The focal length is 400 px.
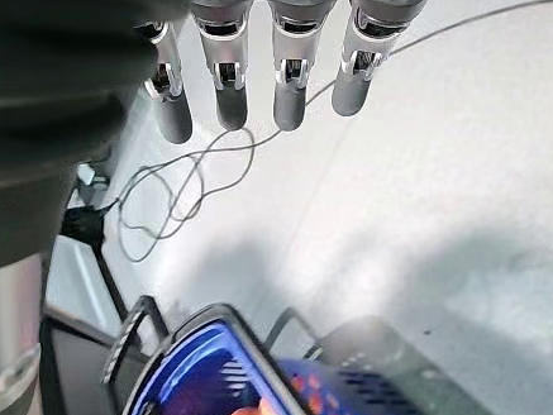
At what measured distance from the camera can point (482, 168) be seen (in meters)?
0.67

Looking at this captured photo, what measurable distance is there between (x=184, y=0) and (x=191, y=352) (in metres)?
0.44

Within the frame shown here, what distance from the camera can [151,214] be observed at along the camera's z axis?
1.47m

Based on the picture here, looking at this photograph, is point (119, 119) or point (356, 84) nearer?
point (119, 119)

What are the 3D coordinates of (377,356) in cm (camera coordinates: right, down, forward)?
(16.9, 25.3, 69.5)

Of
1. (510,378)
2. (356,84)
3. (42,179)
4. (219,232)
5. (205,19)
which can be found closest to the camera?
(42,179)

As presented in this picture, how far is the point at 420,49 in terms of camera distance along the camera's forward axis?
81.3 cm

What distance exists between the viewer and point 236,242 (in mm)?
1054

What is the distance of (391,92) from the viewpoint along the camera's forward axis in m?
0.83

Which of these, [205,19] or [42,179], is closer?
[42,179]

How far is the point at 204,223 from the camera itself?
1193mm

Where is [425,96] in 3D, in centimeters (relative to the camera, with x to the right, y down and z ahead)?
(27.2, -20.4, 77.3)

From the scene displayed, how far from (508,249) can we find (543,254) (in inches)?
1.70

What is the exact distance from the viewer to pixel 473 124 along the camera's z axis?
2.280ft

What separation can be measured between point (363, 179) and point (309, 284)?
242mm

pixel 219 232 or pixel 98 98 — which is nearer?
pixel 98 98

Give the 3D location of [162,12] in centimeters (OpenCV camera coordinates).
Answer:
(-1.8, -3.1, 6.4)

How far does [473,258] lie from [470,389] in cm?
18.9

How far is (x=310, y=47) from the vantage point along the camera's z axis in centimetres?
14.1

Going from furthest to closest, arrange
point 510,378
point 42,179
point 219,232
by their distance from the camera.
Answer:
point 219,232, point 510,378, point 42,179

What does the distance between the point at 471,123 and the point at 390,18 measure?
0.65 metres

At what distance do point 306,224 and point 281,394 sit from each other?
59.3cm

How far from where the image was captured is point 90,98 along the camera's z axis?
6.2 cm
